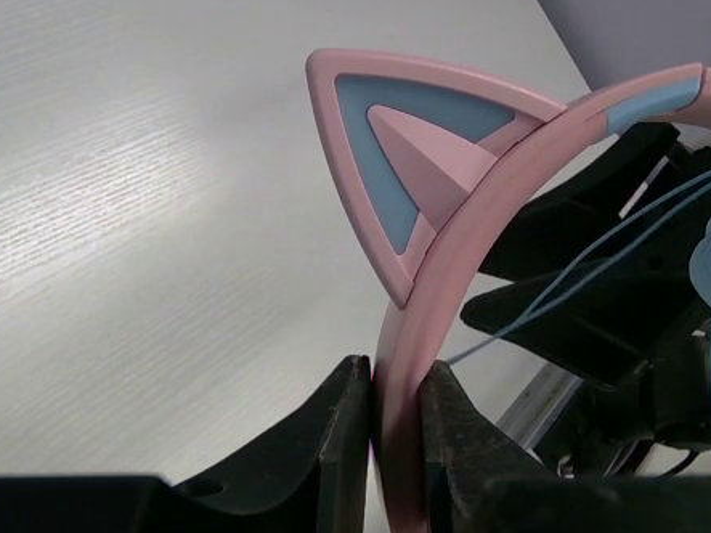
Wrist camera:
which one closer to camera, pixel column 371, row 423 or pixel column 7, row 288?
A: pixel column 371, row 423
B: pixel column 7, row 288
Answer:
A: pixel column 371, row 423
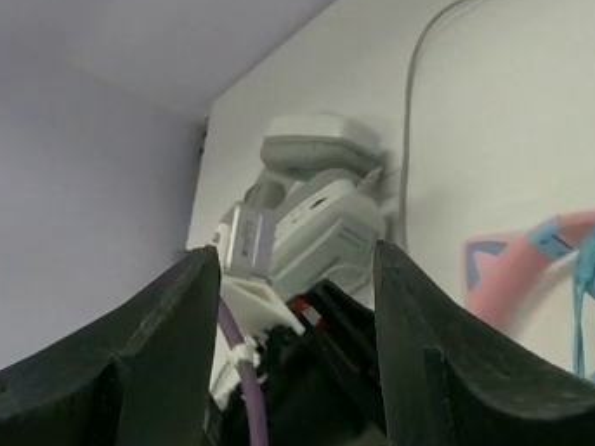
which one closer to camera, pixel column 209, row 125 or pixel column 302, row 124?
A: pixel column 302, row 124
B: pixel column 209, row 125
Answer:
A: pixel column 302, row 124
